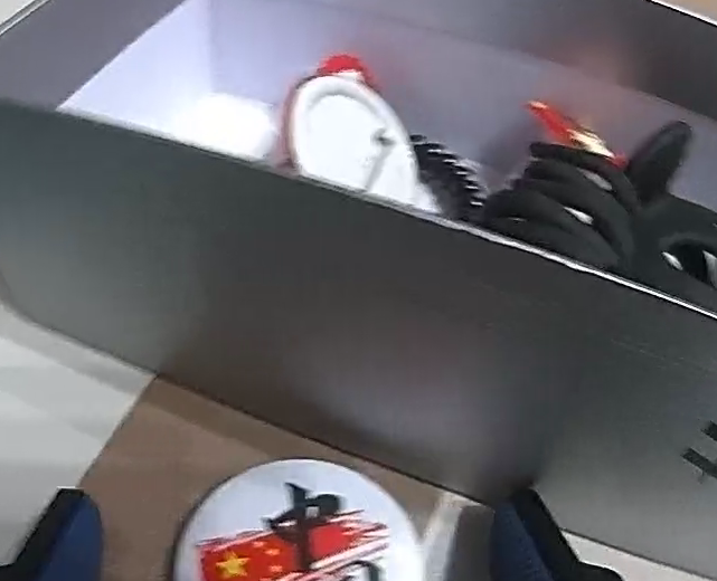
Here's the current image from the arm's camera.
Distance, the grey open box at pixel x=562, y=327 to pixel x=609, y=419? The distance is about 0.020 m.
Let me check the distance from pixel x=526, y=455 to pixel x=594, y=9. About 0.099 m apart.
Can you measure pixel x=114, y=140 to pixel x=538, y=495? It comes to 0.091 m.
